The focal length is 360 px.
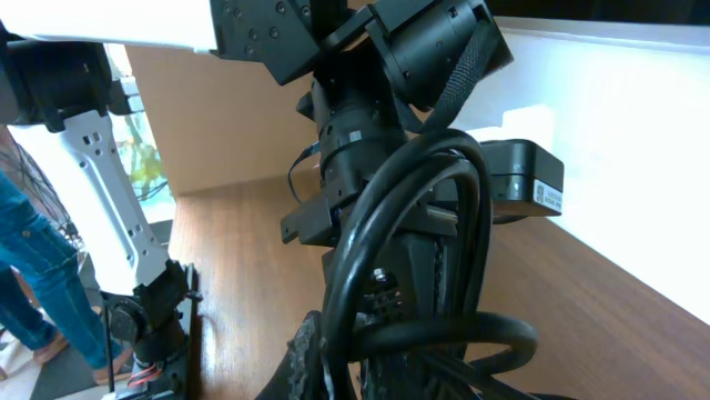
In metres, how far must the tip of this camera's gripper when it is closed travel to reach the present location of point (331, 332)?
0.02

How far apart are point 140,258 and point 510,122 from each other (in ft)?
2.66

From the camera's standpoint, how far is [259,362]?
51.0cm

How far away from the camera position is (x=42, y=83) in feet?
0.96

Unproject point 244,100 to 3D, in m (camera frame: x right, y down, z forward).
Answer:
(-0.271, -0.250, 0.910)

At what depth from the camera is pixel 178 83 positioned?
0.85 meters

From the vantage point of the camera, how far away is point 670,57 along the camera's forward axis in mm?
526

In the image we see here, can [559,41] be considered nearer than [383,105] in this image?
No

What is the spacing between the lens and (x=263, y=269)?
68.6 cm

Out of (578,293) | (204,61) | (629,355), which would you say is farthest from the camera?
(204,61)

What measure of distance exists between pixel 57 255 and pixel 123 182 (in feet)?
3.76

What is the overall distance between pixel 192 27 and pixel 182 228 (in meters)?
0.69

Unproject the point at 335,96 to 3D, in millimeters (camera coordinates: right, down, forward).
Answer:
(-10, -63, 220)

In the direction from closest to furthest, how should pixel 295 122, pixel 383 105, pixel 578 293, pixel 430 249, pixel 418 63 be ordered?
pixel 430 249 → pixel 418 63 → pixel 383 105 → pixel 578 293 → pixel 295 122

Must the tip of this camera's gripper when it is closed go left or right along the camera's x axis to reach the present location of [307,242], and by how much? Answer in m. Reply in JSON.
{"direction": "left", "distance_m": 0.023}

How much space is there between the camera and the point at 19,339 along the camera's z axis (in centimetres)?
144.1

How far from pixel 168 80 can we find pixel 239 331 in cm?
61.2

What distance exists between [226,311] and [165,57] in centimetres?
59.3

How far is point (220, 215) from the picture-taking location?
0.86 metres

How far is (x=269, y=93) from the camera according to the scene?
3.023ft

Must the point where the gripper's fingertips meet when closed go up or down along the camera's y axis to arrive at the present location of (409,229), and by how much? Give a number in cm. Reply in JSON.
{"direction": "up", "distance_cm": 2.1}

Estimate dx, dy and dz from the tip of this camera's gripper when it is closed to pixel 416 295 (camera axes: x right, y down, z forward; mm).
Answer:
(30, 8, 68)

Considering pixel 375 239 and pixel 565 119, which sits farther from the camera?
pixel 565 119

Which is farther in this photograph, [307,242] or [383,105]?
[383,105]

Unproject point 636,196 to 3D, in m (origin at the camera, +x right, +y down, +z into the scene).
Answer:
(0.485, -0.006, 0.608)

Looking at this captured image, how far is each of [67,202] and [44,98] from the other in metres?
0.11

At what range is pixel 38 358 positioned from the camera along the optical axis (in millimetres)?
1446
